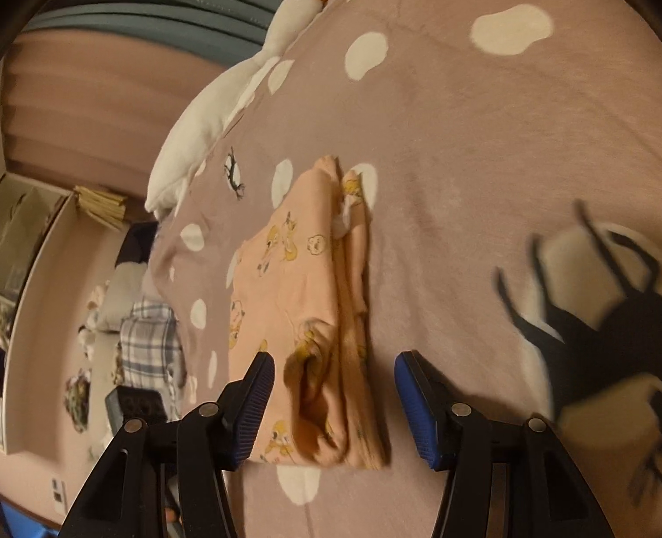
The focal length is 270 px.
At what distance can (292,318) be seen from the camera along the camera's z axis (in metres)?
0.166

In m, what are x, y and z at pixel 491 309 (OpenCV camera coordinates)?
(0.058, 0.014, 0.084)

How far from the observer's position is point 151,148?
1137mm

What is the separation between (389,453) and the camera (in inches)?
3.97

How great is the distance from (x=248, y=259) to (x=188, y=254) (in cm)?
39.0

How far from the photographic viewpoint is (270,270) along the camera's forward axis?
225 mm

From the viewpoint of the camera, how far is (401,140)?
16.3 centimetres

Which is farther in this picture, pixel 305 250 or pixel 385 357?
pixel 305 250

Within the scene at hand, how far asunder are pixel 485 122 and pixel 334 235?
112mm

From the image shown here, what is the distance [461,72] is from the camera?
0.417ft

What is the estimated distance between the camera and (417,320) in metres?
0.114

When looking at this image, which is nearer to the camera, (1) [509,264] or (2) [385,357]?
(1) [509,264]

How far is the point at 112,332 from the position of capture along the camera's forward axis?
107.8cm

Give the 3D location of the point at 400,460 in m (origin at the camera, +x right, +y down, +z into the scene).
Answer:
(0.031, 0.084, 0.095)

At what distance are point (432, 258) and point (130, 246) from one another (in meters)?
1.663

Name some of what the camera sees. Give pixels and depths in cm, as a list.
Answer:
- garment (292, 294): 17.4 cm
- white plush goose (232, 101): 53.8 cm

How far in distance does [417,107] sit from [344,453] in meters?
0.214

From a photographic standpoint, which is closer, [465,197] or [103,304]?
[465,197]
